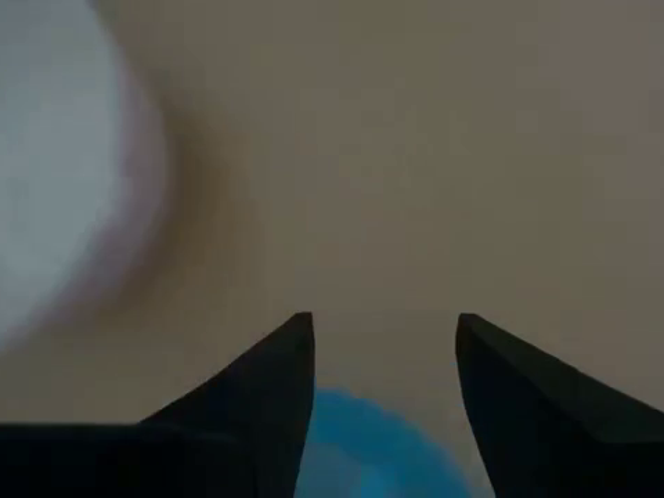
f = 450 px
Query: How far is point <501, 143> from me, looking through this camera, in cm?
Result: 23.1
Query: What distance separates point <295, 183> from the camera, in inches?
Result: 9.8
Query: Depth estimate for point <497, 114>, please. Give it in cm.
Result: 23.3
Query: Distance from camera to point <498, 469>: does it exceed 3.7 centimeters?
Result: yes
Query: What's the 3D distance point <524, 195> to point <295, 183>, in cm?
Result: 12.1
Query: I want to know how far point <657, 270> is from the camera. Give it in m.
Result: 0.210
